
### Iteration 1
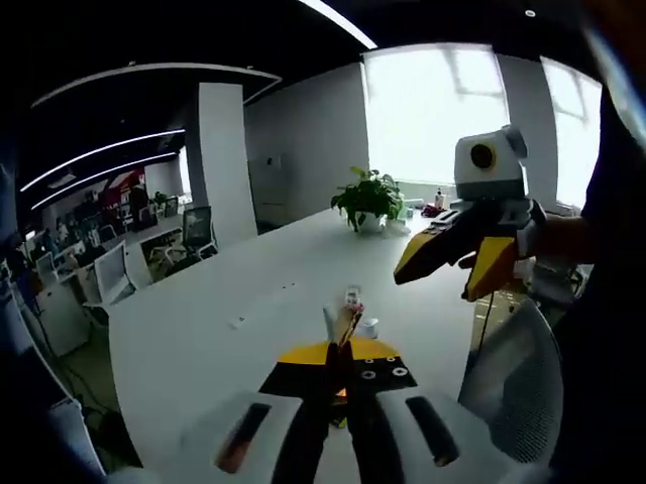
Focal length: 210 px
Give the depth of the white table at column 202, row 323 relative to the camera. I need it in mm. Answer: 549

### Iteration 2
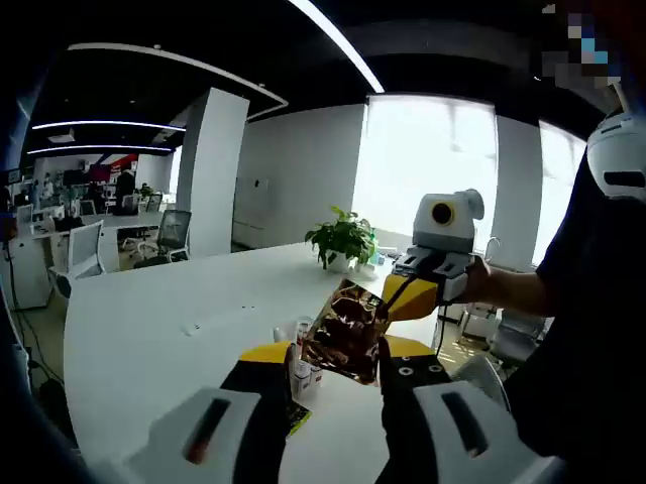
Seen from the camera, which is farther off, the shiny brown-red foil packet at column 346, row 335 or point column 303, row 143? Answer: point column 303, row 143

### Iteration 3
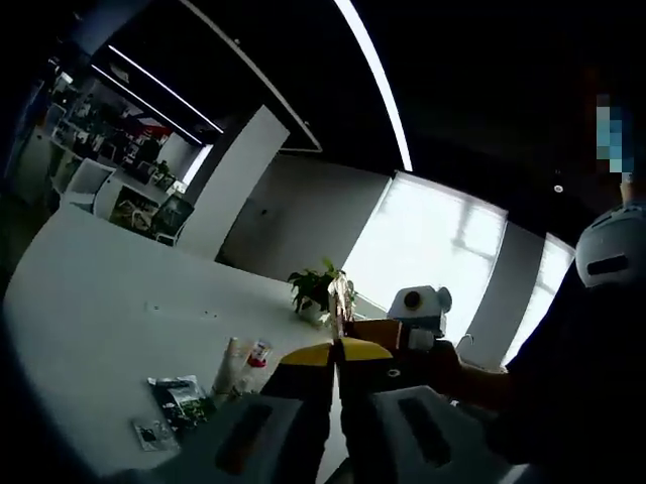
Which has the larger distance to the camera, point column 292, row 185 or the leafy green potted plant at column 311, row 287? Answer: point column 292, row 185
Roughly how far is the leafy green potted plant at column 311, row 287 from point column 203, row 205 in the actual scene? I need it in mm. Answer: 2210
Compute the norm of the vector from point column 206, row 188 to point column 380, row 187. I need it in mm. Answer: 2411

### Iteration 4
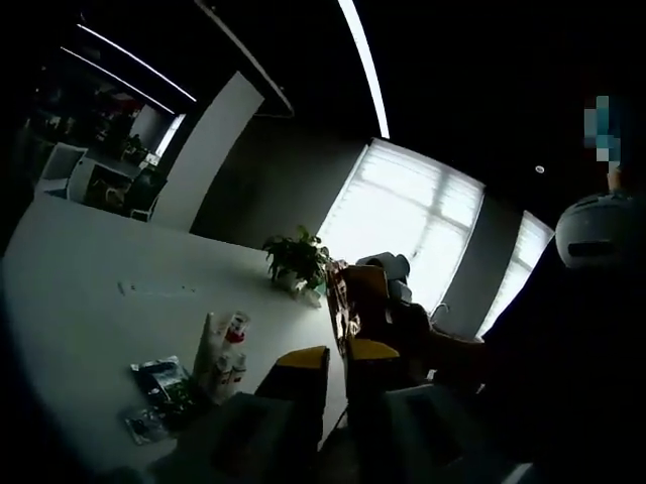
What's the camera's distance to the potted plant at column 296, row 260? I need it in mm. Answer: 1126
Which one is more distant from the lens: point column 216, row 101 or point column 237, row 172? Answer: point column 237, row 172
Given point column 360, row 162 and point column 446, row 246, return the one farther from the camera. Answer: point column 360, row 162

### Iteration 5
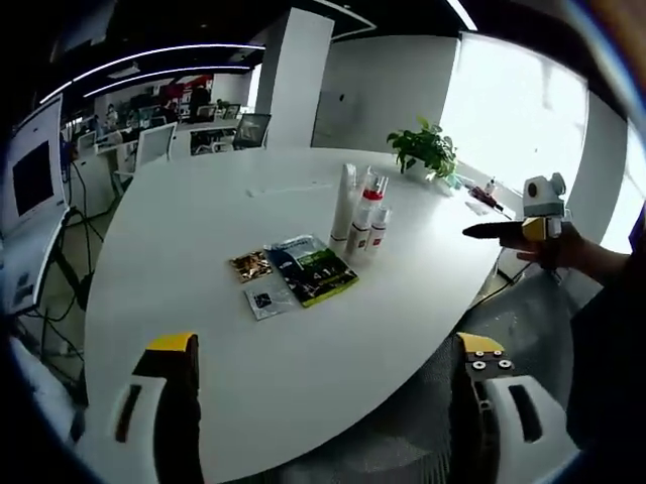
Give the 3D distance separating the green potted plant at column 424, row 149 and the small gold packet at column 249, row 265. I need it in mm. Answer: 984
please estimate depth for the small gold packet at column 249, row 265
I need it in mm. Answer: 358
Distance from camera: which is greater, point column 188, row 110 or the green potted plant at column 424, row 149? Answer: point column 188, row 110
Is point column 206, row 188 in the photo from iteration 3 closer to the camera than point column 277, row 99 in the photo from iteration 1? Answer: yes
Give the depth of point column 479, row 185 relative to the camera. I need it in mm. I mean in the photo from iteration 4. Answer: 2133
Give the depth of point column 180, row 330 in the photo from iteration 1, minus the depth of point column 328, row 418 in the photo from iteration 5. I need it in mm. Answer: 328
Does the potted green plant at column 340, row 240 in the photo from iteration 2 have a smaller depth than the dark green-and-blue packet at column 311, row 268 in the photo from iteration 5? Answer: no
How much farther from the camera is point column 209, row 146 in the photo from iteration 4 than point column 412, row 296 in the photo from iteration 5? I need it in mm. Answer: 2007
